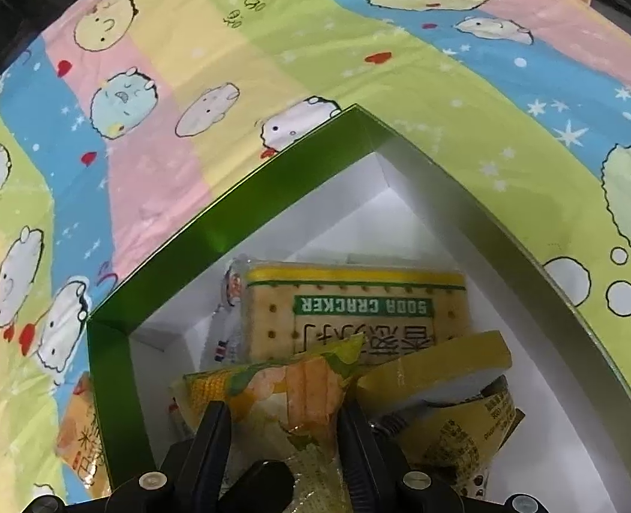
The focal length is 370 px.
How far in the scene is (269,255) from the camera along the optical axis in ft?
0.750

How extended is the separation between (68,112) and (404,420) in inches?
22.56

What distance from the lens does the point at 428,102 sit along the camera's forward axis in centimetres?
26.7

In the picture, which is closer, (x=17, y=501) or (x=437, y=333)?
(x=437, y=333)

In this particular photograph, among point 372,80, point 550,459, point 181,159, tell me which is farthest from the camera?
point 181,159

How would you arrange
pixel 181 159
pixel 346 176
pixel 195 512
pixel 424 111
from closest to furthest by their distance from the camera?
pixel 195 512 → pixel 346 176 → pixel 424 111 → pixel 181 159

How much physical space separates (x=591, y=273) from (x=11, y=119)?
0.706 meters

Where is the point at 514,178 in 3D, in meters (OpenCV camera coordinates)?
(0.128, -0.054, 0.212)

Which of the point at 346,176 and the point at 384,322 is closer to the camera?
the point at 384,322

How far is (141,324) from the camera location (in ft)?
0.714

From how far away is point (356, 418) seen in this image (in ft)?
0.329

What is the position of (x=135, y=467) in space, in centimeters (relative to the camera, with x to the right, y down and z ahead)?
(-9.1, 10.5, 14.9)

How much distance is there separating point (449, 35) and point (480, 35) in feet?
0.108

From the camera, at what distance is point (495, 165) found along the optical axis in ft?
0.725

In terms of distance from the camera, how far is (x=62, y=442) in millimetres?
212

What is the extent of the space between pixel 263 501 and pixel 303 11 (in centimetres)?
50.8

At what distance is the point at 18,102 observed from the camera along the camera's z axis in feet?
1.322

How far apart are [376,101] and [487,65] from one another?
10.9 centimetres

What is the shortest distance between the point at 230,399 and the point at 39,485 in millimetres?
319

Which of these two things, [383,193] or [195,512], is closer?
[195,512]

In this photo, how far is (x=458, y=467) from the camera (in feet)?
0.337

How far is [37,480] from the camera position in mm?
241

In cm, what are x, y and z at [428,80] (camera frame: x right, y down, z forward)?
(9.7, -15.1, 27.9)
